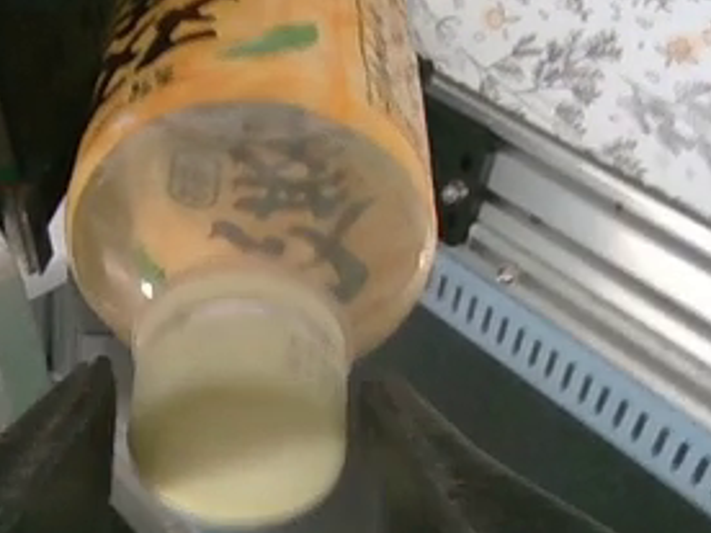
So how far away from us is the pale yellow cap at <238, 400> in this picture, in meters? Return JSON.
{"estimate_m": 0.13}
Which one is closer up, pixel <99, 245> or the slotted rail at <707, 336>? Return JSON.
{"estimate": "pixel <99, 245>"}
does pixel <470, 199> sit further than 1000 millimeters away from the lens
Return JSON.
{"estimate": false}
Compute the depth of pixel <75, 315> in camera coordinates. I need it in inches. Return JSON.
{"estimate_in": 36}
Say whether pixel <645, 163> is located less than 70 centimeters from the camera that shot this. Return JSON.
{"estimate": true}
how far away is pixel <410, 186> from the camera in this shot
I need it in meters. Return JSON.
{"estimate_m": 0.16}
